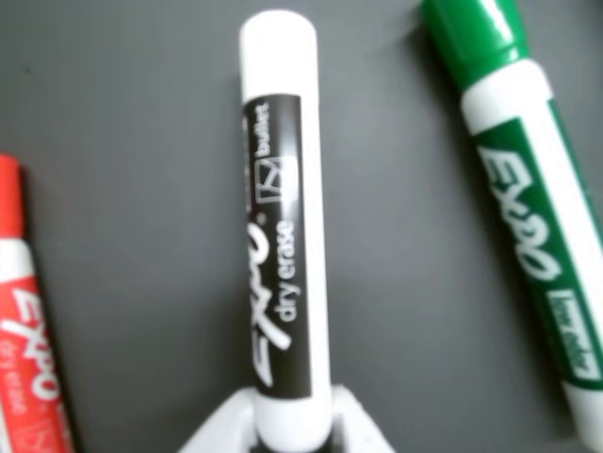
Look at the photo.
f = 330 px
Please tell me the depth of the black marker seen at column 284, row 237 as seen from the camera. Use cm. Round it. 7 centimeters.
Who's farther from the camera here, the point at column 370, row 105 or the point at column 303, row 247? The point at column 370, row 105.
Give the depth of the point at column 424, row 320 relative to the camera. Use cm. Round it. 9 centimeters.
